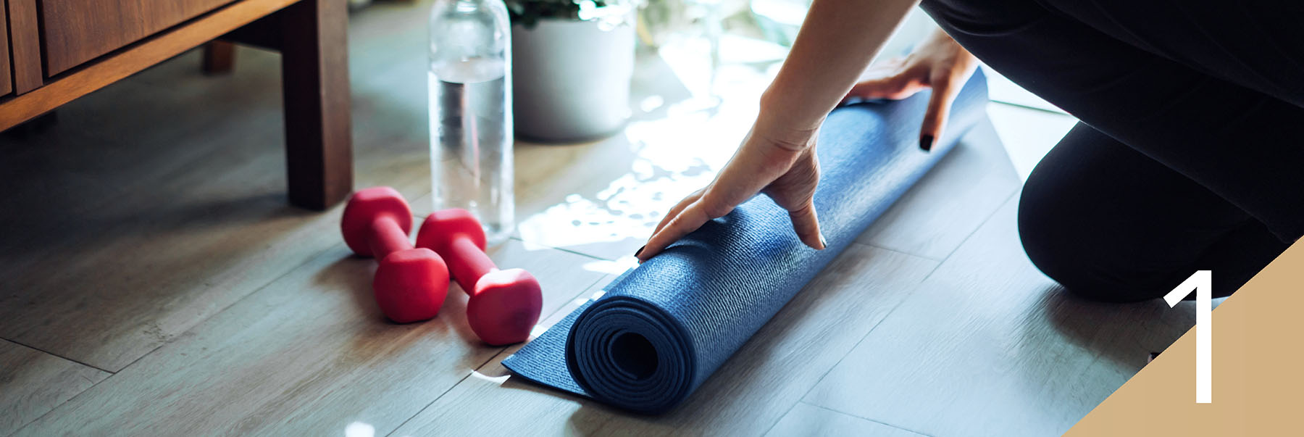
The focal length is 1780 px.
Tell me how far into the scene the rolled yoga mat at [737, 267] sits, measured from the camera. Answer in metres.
1.58
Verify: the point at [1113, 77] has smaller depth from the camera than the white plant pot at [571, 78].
Yes
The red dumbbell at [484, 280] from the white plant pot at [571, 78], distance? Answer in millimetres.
552
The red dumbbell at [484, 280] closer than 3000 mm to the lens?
Yes
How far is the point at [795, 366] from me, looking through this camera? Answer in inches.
64
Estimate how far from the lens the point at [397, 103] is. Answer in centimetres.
233
